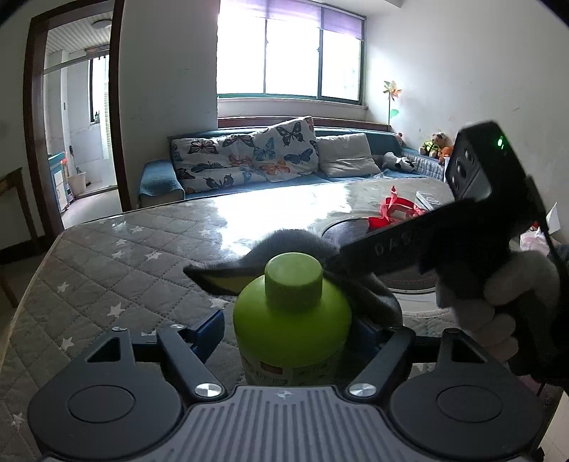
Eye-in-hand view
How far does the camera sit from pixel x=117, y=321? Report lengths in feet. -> 0.8 ft
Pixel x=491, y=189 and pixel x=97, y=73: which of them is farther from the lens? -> pixel x=97, y=73
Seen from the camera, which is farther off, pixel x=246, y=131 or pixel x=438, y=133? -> pixel x=438, y=133
